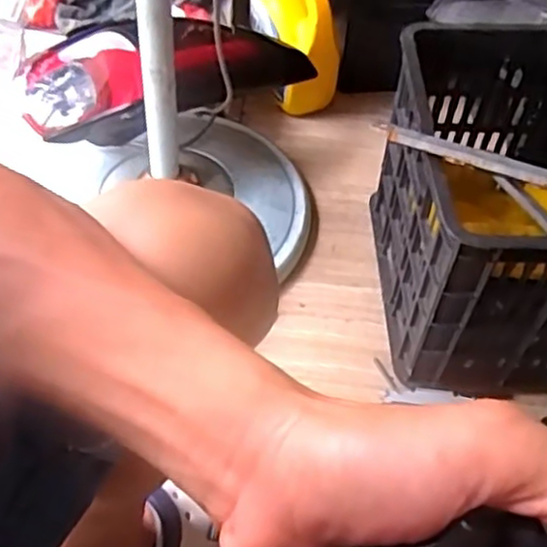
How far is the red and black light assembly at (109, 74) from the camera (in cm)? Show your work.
Edges: (31, 128), (279, 41)
Real size ≈ 34.9 cm
Size in the image = √((279 - 31)² + (128 - 41)²) = 263 px
Focal length ≈ 680 px
Depth = focal length × real size / size in the image = 680 × 34.9 / 263 = 90.2 cm
